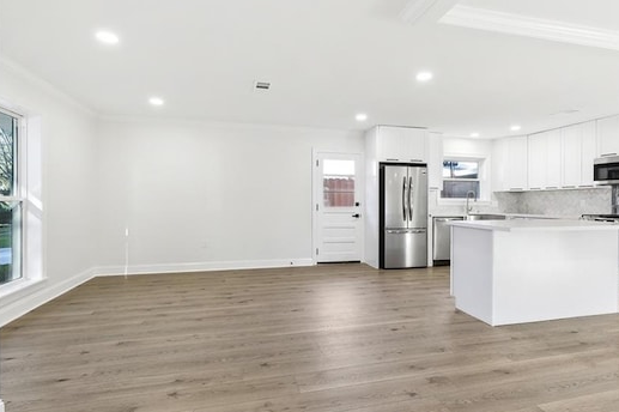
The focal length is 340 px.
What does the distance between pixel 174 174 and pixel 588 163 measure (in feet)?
22.2

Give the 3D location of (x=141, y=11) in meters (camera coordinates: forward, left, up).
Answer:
(2.48, 1.16, 1.36)

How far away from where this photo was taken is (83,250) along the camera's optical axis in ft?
17.0

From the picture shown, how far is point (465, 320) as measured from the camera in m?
3.25

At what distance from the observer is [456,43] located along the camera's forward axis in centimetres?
281

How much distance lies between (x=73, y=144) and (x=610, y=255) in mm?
6605

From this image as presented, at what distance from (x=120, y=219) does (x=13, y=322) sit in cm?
242

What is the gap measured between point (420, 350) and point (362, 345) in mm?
453

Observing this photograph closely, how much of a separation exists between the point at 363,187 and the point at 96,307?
4.52 metres

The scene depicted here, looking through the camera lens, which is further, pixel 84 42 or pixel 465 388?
pixel 84 42

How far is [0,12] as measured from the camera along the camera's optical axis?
8.35 ft

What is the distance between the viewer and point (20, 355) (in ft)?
8.82

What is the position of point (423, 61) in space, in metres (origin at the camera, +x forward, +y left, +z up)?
(3.21, -1.09, 1.37)

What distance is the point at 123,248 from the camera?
18.6 ft

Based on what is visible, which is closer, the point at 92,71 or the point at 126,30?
the point at 126,30

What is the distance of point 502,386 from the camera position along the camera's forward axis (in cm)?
205

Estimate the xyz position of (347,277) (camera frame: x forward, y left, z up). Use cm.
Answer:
(528, -61, -110)

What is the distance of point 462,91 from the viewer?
405 centimetres

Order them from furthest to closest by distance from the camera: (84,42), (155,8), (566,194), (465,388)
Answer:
(566,194), (84,42), (155,8), (465,388)

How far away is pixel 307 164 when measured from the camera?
630 cm

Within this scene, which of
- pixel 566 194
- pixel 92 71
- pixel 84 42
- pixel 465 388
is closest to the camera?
pixel 465 388

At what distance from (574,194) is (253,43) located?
6178 millimetres
